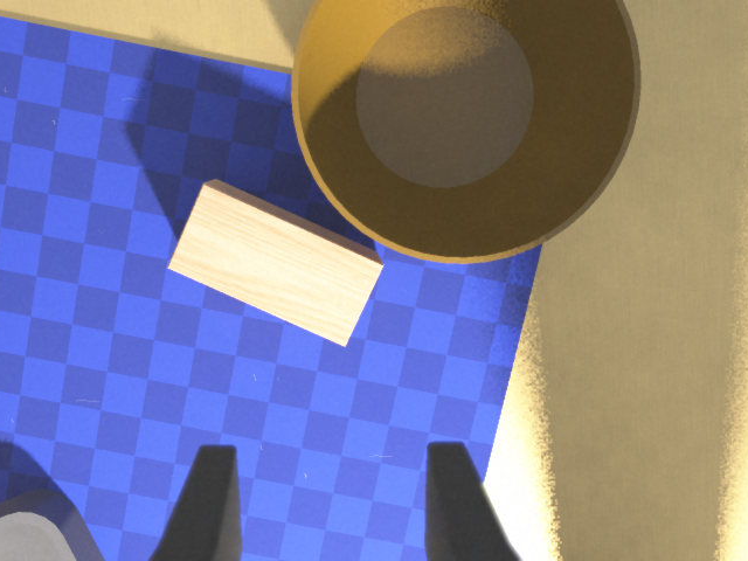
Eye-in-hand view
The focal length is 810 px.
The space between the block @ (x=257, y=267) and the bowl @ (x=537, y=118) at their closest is 1.2 centimetres.
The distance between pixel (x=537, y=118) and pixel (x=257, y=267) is 16.6 centimetres.
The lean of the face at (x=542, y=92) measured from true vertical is 40°.
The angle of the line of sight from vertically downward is 10°.
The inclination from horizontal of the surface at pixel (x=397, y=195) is 54°.
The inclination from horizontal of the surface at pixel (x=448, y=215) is 56°.
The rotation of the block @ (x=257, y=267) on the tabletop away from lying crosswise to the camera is 25°.
